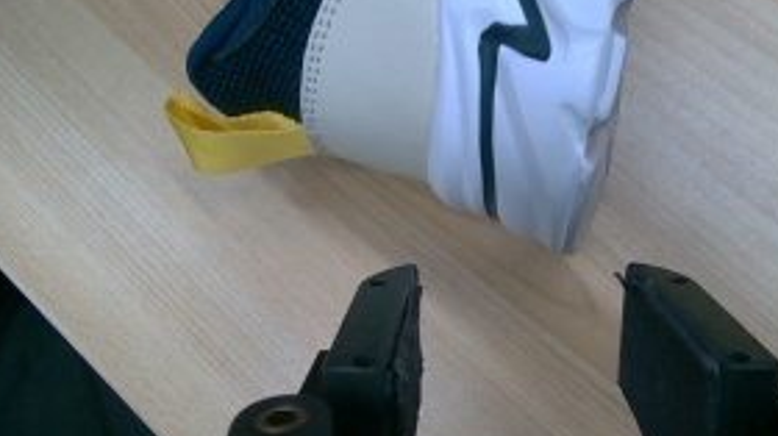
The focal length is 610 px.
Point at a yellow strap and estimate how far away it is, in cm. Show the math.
Pixel: (232, 143)
Edges: (176, 130), (304, 155)
Size in the image = √((304 - 176)² + (155 - 130)²) = 130 px
Actual size ≈ 3.2 cm
Depth = focal length × actual size / size in the image = 610 × 3.2 / 130 = 15.0 cm
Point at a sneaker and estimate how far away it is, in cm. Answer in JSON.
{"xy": [434, 45], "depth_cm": 11.9}
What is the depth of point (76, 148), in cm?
19.7
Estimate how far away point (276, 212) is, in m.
0.189
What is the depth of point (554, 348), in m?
0.178
